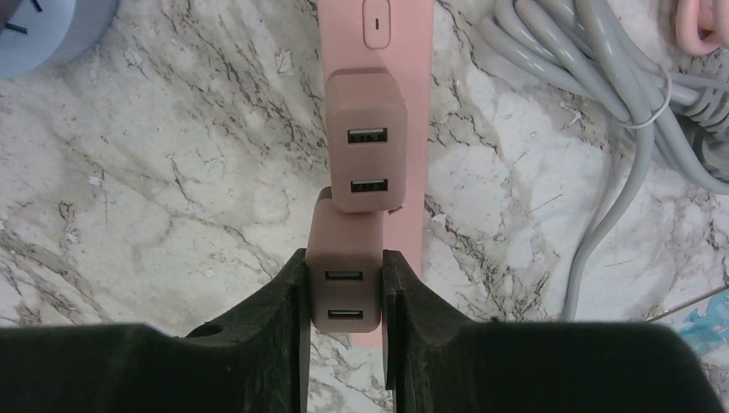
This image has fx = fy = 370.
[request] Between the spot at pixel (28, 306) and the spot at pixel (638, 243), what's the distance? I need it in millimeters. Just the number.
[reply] 406
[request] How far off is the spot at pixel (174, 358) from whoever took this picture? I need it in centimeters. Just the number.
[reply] 3.8
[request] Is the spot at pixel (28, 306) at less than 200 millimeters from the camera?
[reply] No
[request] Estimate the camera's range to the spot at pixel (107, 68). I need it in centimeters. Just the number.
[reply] 16.9
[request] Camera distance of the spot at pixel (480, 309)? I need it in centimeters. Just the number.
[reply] 27.1
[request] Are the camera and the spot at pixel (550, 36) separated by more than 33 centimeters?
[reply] No
